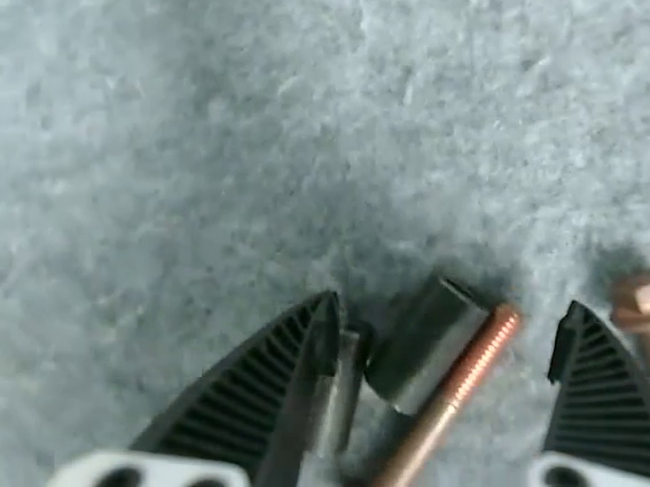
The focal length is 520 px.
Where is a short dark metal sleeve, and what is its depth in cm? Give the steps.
Location: (420, 343)
Opposite edges: (396, 316), (453, 360)
Size in the image = sqrt((453 - 396)^2 + (360 - 316)^2) = 72 px
Actual size ≈ 1.9 cm
Depth = focal length * actual size / size in the image = 520 * 1.9 / 72 = 13.7 cm
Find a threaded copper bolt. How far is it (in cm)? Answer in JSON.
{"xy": [454, 395], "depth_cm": 13.3}
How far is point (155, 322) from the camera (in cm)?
16.1
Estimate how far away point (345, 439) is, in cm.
13.6
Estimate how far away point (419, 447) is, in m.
0.134
